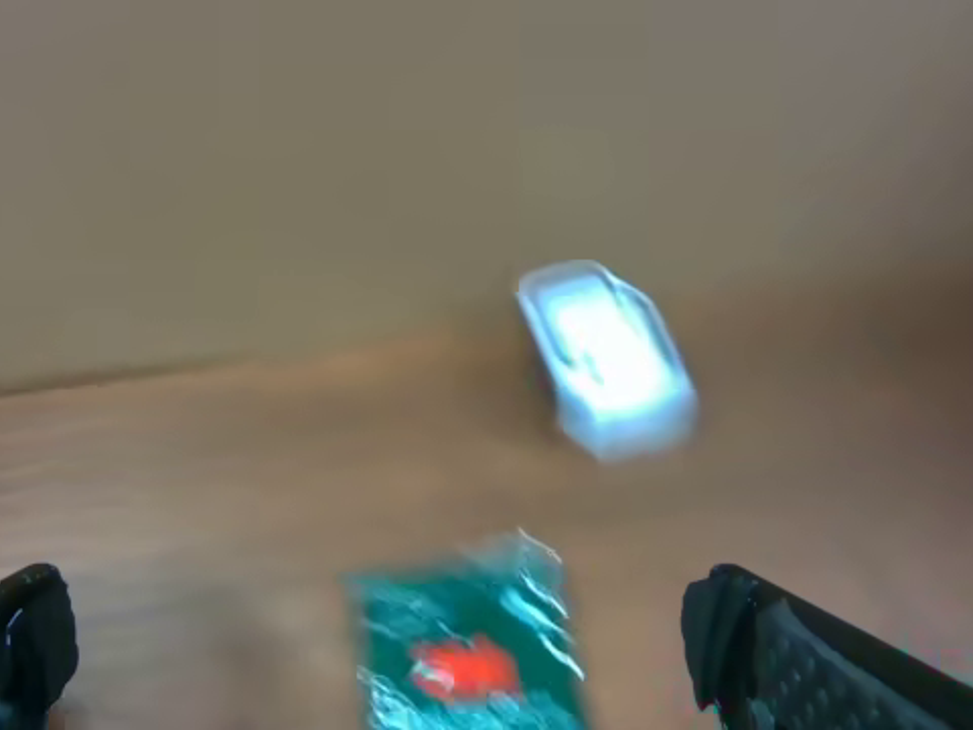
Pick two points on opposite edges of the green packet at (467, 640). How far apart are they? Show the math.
Physical size ≈ 14.4 cm
Opposite edges: (360, 652), (568, 629)
Apparent size = √((568 − 360)² + (652 − 629)²) = 209 px
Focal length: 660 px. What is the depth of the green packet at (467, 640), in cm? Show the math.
Distance from the camera = focal length × physical size ÷ apparent size = 660 × 14.4 ÷ 209 = 45.5 cm
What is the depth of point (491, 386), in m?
0.61
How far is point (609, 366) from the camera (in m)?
0.53
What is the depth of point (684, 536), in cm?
49.5
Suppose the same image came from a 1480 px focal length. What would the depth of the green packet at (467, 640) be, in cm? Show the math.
Distance from the camera = focal length × physical size ÷ apparent size = 1480 × 14.4 ÷ 209 = 102.0 cm
